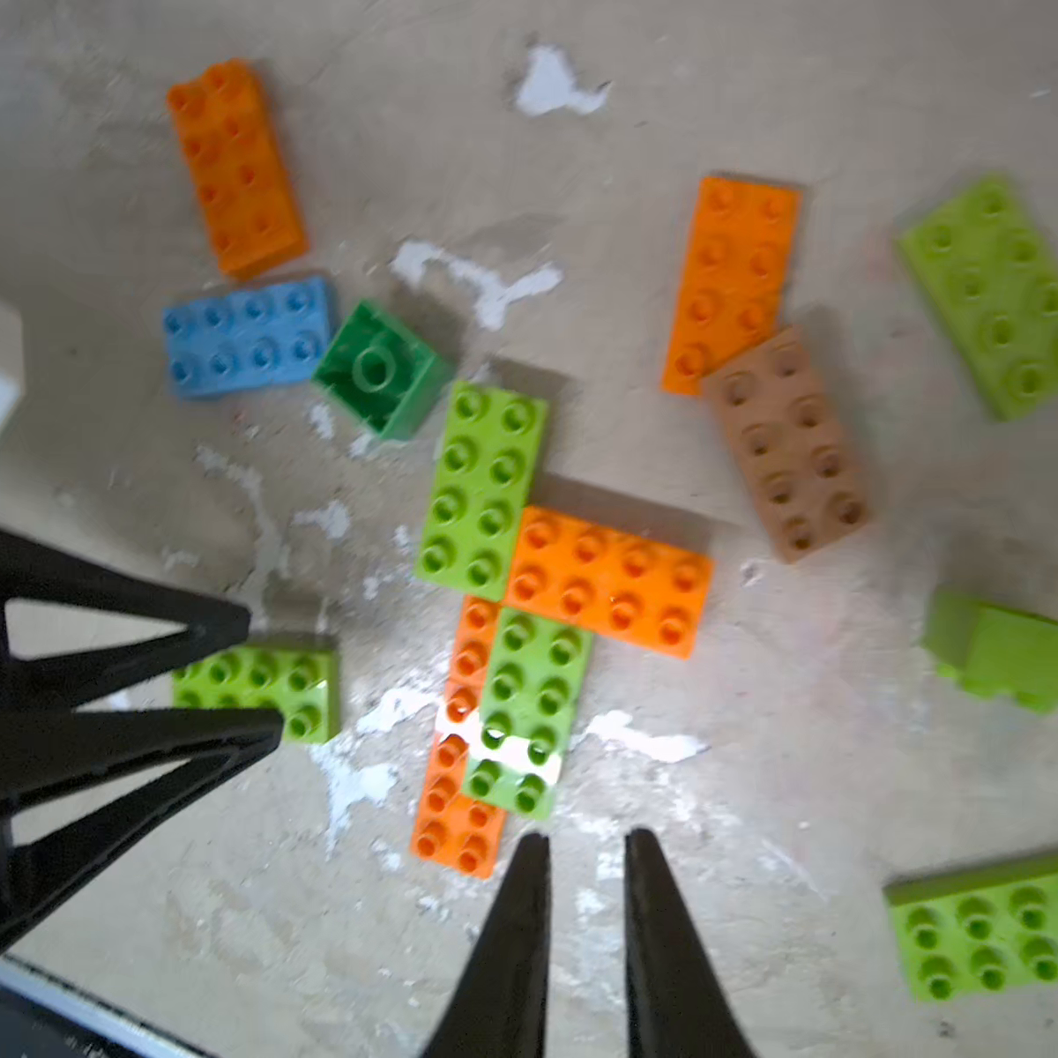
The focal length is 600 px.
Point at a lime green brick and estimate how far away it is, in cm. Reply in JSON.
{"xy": [252, 677], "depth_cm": 22.1}
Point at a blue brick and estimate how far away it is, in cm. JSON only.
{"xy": [246, 339], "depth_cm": 21.3}
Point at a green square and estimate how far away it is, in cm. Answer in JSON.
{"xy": [981, 258], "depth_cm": 17.8}
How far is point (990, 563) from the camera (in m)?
0.19
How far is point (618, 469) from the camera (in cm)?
20.9
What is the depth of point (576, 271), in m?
0.21
